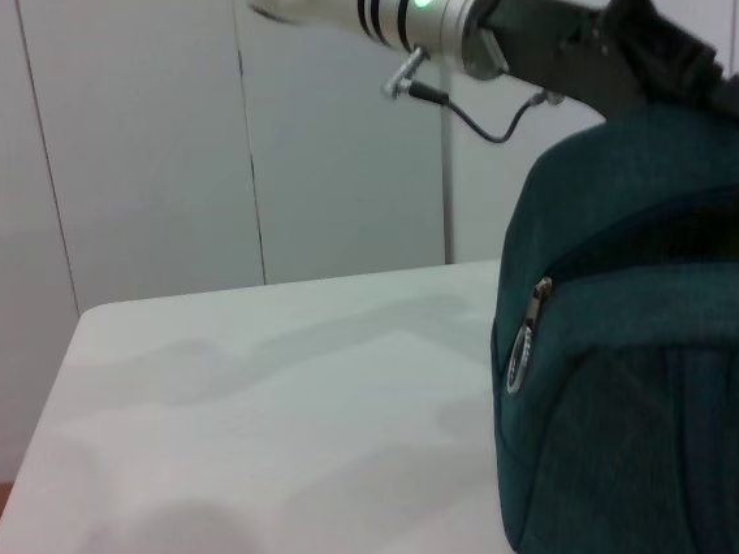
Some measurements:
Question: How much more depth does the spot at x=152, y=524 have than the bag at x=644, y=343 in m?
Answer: 0.140 meters

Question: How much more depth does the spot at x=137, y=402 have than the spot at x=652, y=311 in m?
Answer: 0.272 meters

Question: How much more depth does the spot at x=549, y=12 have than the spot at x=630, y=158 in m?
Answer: 0.070 meters

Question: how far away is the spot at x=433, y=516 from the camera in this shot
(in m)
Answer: 0.434 meters

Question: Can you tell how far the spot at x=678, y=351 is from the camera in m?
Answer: 0.285 meters

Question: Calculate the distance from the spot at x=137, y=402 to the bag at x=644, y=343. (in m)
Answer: 0.386 meters

